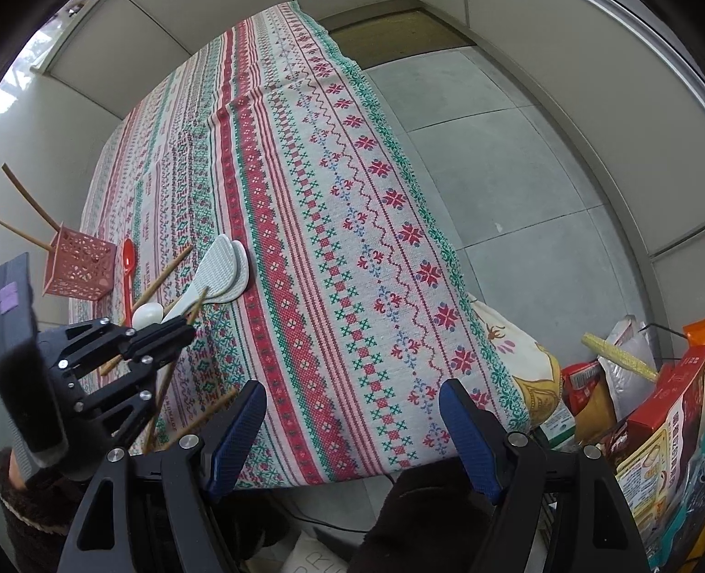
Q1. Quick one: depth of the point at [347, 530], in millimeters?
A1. Around 423 millimeters.

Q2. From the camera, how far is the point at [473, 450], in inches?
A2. Around 2.8 inches.

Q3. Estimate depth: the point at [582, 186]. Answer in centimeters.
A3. The depth is 42.5 centimeters.

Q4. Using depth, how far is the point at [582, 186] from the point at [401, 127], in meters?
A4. Straight line: 0.424 meters.

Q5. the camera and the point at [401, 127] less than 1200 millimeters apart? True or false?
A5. true

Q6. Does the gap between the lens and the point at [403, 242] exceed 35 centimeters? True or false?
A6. false

